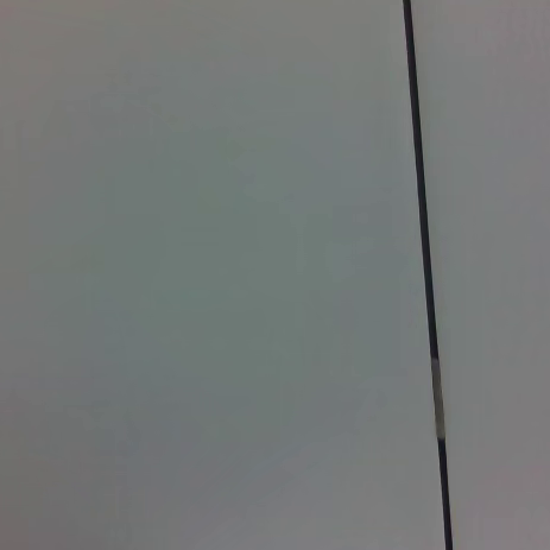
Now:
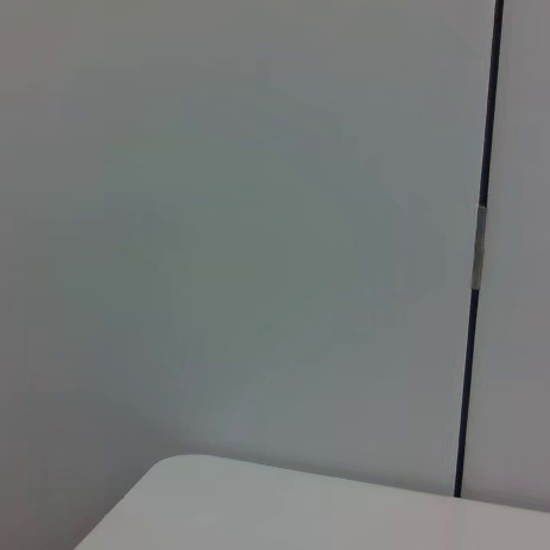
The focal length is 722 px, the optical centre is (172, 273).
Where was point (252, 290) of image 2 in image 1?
[227, 470]
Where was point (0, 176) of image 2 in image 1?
out of view
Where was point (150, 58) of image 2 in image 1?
[108, 258]
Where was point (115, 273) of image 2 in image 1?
[92, 464]
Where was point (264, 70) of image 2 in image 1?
[214, 262]
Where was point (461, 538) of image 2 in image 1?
out of view
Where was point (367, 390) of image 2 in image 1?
out of view
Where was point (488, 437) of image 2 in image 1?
out of view
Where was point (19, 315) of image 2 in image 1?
out of view
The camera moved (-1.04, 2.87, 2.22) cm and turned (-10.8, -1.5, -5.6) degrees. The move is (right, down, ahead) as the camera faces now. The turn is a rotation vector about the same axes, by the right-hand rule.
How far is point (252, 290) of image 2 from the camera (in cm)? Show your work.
Same point in image 1: (227, 470)
Lens distortion: small
Without the rotation = (227, 470) rotated by (10.8, 1.5, 5.6) degrees = (232, 335)
Parallax in y = 335 - 290 = 45 px
Pixels from centre = 335 - 273 = 62 px
Depth = (focal length * move down - pixels from centre * move ahead) / parallax = (722 * 2.87 - 62 * 2.22) / 45 = (2072.14 - 137.64) / 45 = 1934.5 / 45 = 43.0 cm
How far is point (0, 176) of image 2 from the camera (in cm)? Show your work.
Same point in image 1: out of view, so can't triangulate
Depth by eye: about 48.7 cm
